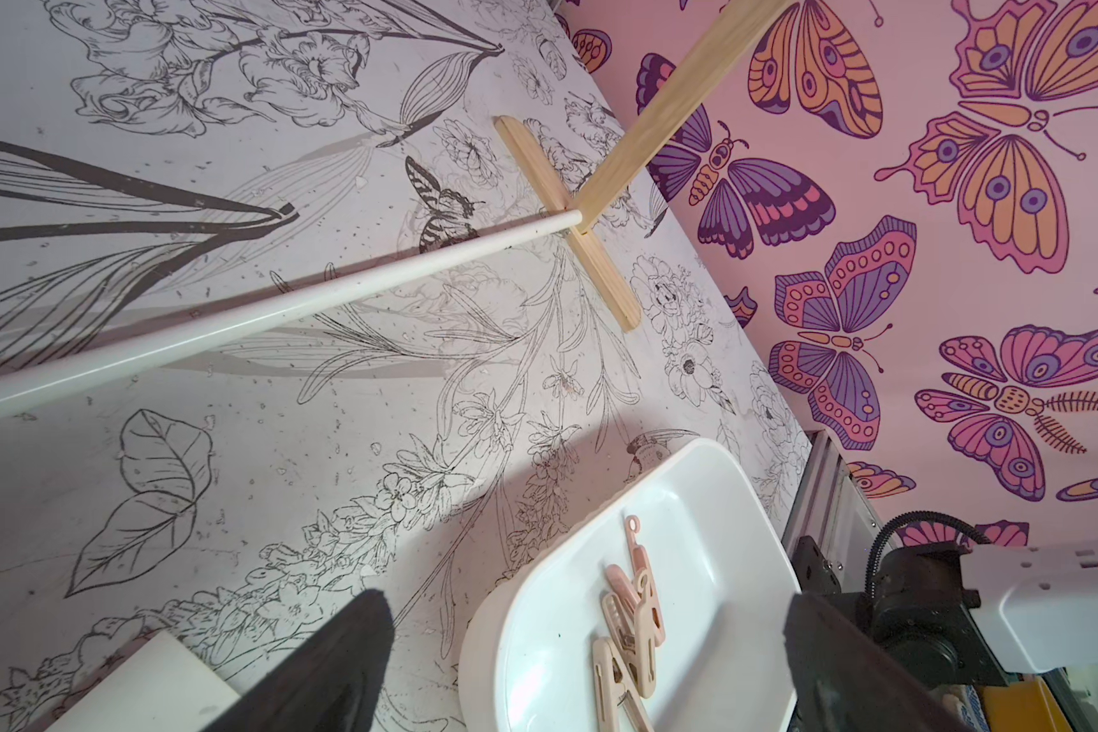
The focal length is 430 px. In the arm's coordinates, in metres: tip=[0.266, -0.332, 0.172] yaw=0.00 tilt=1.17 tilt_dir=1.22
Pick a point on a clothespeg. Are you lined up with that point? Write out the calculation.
Clothespeg: at (614, 690)
Spot straight below the gripper: (375, 645)
Gap right in the picture ≈ 0.135 m
Gap up in the picture ≈ -0.018 m
Picture right, in the arm's axes = (cos(yaw), sin(yaw)) = (cos(0.00), sin(0.00)) = (1.000, 0.000)
Picture up, in the arm's axes = (-sin(yaw), cos(yaw)) = (0.000, 1.000)
Move = gap right · picture right + gap up · picture up = 0.135 · (1.000, 0.000) + (-0.018) · (0.000, 1.000) = (0.135, -0.018) m
New position = tip + move = (0.266, -0.332) + (0.135, -0.018) = (0.401, -0.350) m
Distance to move = √(0.135² + (-0.018)²) = 0.136 m
Lined up (within 0.02 m)? 0.136 ≥ 0.02, so no
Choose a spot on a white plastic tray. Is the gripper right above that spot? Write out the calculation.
White plastic tray: at (720, 706)
Spot straight below the gripper: (375, 645)
Gap right in the picture ≈ 0.219 m
Gap up in the picture ≈ -0.028 m
Picture right, in the arm's axes = (cos(yaw), sin(yaw)) = (cos(0.00), sin(0.00)) = (1.000, 0.000)
Picture up, in the arm's axes = (-sin(yaw), cos(yaw)) = (0.000, 1.000)
Move = gap right · picture right + gap up · picture up = 0.219 · (1.000, 0.000) + (-0.028) · (0.000, 1.000) = (0.219, -0.028) m
New position = tip + move = (0.266, -0.332) + (0.219, -0.028) = (0.485, -0.360) m
Distance to move = √(0.219² + (-0.028)²) = 0.221 m
Lined up (within 0.02 m)? 0.221 ≥ 0.02, so no
